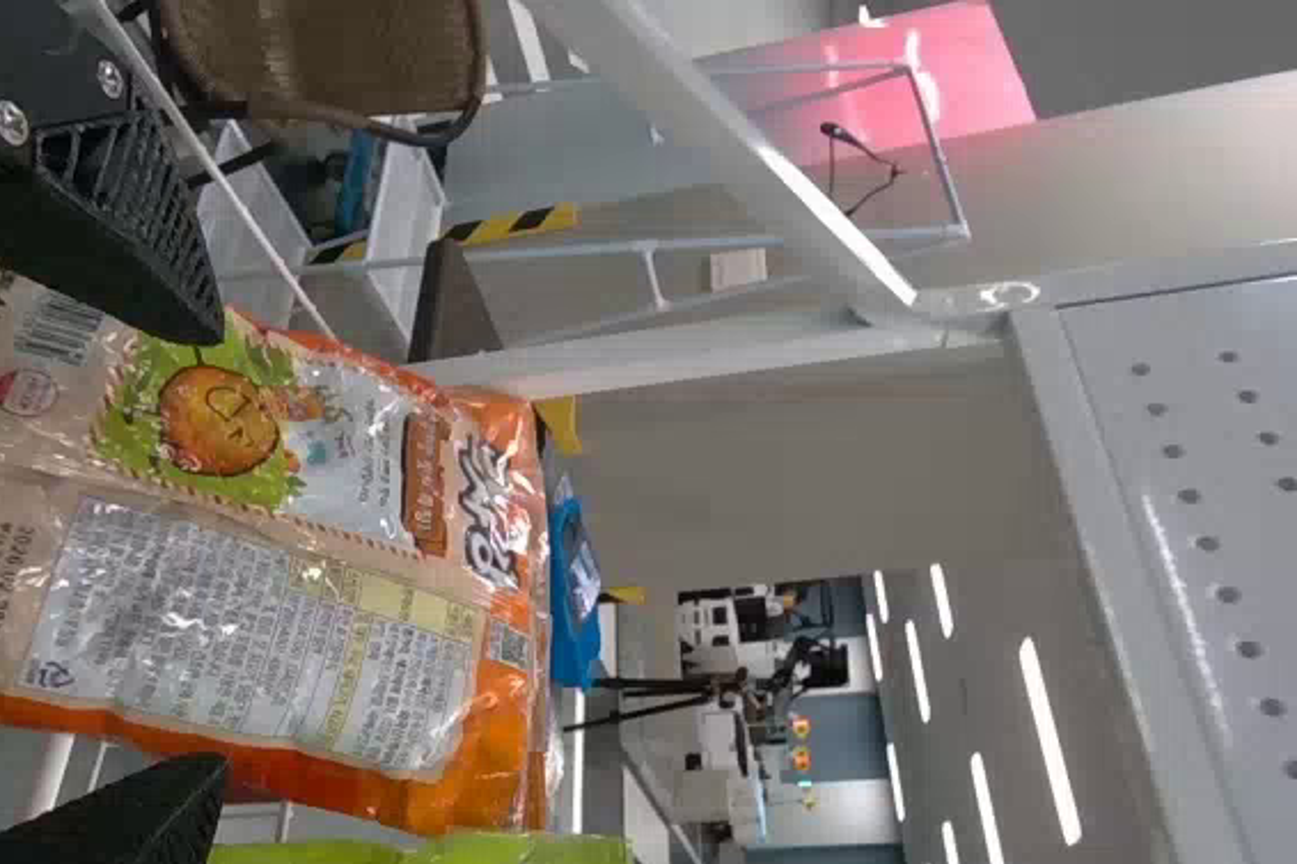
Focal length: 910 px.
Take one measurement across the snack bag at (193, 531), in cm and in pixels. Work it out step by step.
Actual size: about 13.3 cm
Edges: (143, 745), (243, 319)
Size in the image = sqrt((243 - 143)^2 + (745 - 319)^2) = 438 px
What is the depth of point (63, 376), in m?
0.238
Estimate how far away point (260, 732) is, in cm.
24.5
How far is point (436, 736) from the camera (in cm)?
26.5
